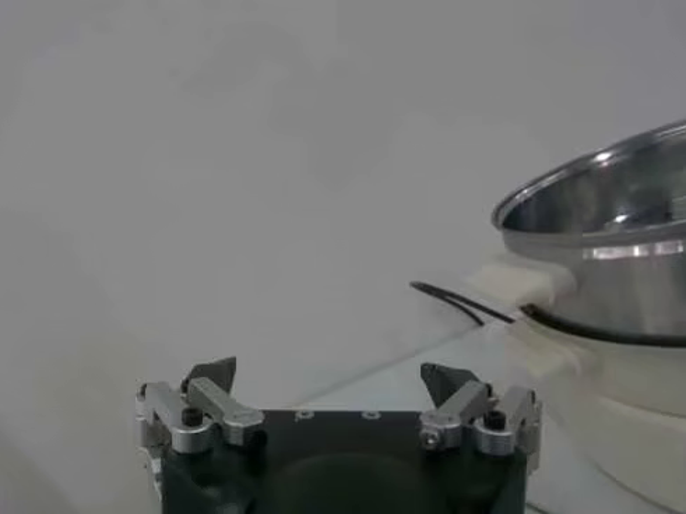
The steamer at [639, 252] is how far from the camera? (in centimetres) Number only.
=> 27.3
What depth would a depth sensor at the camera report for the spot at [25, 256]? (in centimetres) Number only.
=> 55.2
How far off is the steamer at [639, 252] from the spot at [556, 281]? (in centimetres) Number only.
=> 5.2
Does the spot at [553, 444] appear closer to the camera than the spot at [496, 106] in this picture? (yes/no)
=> Yes
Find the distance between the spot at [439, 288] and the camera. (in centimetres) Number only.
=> 67.5
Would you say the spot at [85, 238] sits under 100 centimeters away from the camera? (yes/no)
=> Yes
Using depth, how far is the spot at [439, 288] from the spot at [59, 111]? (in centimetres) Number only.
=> 55.3
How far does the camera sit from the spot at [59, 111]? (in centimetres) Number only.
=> 53.5
